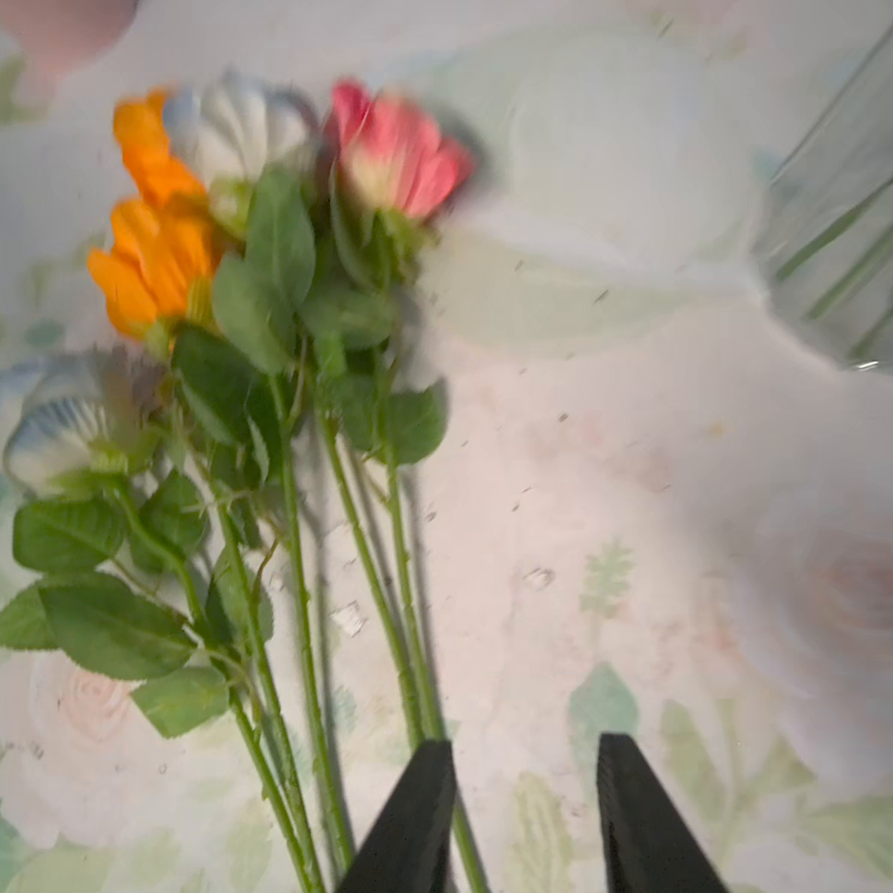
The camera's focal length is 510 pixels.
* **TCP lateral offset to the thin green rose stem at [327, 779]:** Left 8.6 cm
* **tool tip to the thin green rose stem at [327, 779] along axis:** 8.5 cm
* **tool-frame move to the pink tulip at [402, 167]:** Left 5.2 cm, then up 9.9 cm, then forward 20.0 cm
